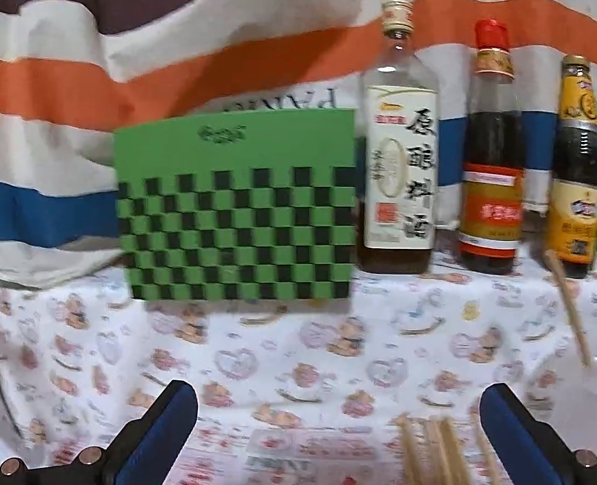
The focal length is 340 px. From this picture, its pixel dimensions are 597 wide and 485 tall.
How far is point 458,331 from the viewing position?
0.849ft

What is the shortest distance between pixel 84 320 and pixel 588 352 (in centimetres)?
44.0

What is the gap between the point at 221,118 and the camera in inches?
8.22

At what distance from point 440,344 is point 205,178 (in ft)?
0.76

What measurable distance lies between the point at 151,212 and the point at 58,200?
14.5 centimetres

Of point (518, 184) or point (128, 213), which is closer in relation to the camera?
point (128, 213)

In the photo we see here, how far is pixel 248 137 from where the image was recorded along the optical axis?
21.1cm

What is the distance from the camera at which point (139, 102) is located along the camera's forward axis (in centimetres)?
28.1

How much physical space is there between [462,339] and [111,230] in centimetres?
35.5

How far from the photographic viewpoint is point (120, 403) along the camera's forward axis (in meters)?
0.28

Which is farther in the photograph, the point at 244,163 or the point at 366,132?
the point at 366,132

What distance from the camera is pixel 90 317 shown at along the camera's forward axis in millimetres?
272

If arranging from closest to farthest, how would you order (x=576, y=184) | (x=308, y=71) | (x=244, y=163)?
1. (x=244, y=163)
2. (x=576, y=184)
3. (x=308, y=71)

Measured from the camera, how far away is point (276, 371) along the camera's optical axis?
0.27m

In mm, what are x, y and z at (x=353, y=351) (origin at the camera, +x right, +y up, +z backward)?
(46, -90, -267)

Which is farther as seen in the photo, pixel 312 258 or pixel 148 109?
pixel 148 109

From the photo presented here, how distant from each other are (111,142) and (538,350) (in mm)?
467

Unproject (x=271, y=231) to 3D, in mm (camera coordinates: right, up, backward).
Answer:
(-18, 7, -225)

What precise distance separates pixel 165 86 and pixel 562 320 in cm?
44.6

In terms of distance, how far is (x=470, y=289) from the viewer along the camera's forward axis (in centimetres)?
25.2

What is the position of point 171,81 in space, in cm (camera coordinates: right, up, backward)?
(-12.0, 15.1, -27.3)

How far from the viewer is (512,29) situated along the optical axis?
256 mm

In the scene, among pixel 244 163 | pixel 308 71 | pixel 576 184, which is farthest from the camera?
pixel 308 71
